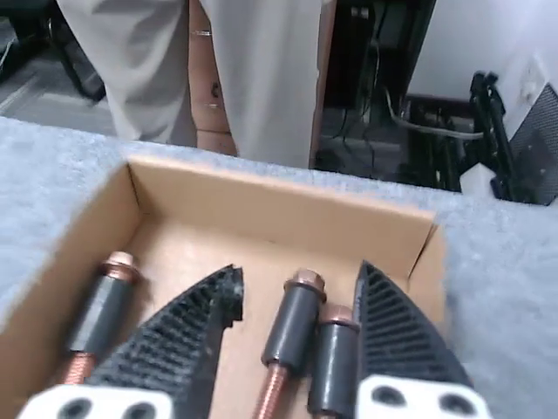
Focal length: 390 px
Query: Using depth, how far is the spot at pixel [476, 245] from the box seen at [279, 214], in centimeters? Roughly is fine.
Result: 10 centimeters
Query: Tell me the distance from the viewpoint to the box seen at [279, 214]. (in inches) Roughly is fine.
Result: 7 inches
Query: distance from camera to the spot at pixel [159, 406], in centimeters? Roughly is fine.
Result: 7 centimeters
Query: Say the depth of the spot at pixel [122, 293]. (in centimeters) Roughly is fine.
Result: 17 centimeters
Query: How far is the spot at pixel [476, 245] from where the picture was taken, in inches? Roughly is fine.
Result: 8 inches
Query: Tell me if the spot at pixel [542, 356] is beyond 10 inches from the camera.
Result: nope
